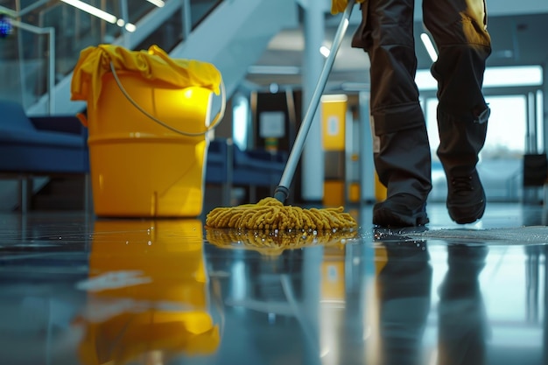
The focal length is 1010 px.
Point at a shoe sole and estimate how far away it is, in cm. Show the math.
Position in the image: (398, 219)
Endpoints: (373, 217), (429, 221)
Size in the image = √((429 - 373)² + (221 - 217)²) = 56 px
True size ≈ 10.9 cm
Depth = focal length · true size / size in the image = 1010 · 10.9 / 56 = 196.6 cm
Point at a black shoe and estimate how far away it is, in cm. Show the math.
Position in the image: (400, 212)
Endpoints: (373, 213), (425, 210)
Size in the image = √((425 - 373)² + (213 - 210)²) = 52 px
True size ≈ 10.2 cm
Depth = focal length · true size / size in the image = 1010 · 10.2 / 52 = 198.1 cm
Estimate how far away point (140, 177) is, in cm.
263.4
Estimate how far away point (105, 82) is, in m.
2.60
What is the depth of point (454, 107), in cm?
205.8
